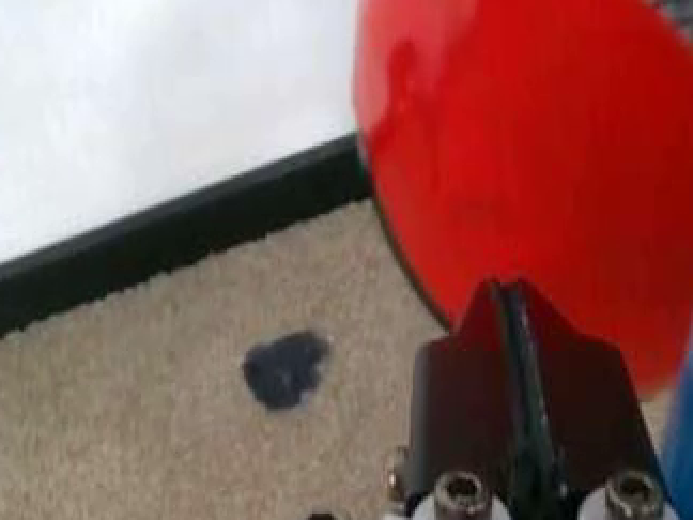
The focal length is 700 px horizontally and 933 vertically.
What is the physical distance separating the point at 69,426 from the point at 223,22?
24.4 cm

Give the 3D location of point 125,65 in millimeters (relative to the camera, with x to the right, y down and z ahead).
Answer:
(-140, -93, 480)

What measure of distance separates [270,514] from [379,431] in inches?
3.34

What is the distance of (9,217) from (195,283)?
0.130 m

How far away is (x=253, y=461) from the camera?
49.3cm

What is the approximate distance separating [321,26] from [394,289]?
0.505 feet

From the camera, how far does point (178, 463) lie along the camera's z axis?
0.500 m

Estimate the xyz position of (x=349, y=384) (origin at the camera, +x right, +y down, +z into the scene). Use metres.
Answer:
(0.005, 0.069, 0.509)

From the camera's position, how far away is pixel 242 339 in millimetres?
539

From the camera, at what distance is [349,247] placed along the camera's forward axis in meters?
0.564

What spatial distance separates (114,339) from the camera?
558 millimetres

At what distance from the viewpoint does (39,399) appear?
1.779 feet

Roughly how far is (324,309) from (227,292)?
0.078 m

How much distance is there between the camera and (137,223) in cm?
54.9

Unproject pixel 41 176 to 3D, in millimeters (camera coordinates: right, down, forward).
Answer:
(-206, -41, 513)

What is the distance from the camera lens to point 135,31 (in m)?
0.469

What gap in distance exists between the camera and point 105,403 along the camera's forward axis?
1.746 feet
